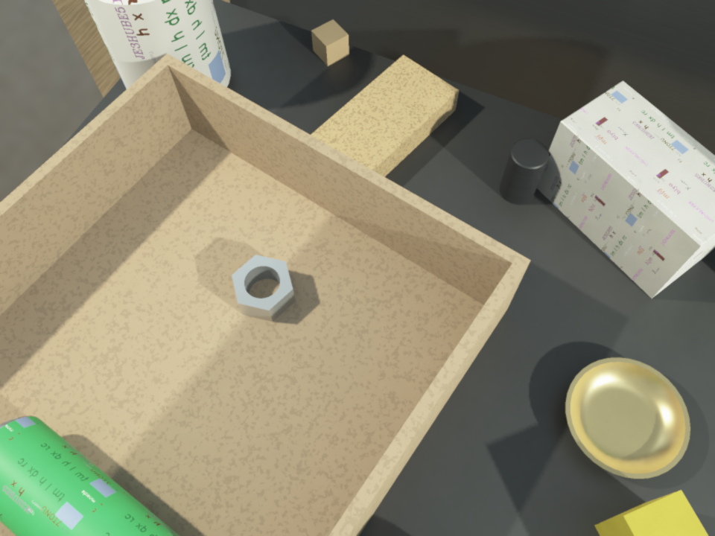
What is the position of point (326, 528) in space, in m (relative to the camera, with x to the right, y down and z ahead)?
(-0.019, 0.158, 0.396)

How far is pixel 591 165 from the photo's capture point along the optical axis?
438 millimetres

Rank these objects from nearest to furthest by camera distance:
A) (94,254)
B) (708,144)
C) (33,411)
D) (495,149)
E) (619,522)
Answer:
(619,522), (33,411), (94,254), (495,149), (708,144)

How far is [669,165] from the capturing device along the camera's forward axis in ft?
1.383

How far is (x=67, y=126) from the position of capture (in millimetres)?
869

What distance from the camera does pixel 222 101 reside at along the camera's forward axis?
1.524ft

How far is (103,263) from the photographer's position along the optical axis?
1.576 ft

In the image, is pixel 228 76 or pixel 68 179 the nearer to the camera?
pixel 68 179

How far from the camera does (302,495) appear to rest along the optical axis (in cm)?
40.4

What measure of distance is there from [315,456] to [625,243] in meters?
0.257

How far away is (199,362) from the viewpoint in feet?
1.458

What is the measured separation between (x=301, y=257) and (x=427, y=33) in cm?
27.0

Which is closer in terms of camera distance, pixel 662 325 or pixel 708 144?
pixel 662 325

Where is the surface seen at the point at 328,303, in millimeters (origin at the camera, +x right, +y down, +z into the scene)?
(-20, 25, 463)

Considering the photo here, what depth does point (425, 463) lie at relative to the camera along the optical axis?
0.415 metres

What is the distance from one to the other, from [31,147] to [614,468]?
764mm

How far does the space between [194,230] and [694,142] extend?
355mm
